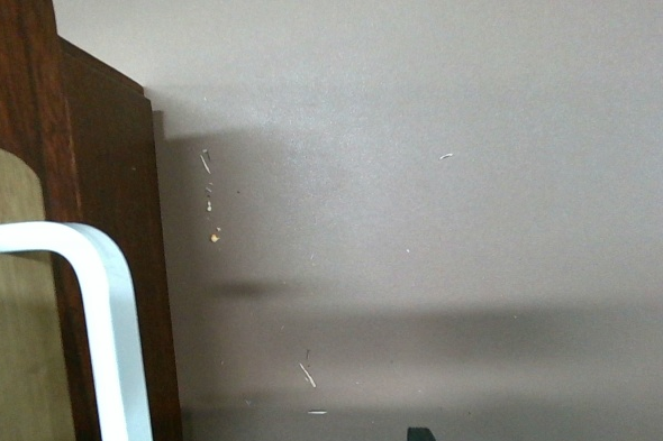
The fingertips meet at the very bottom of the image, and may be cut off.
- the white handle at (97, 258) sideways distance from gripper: left 4.1 centimetres
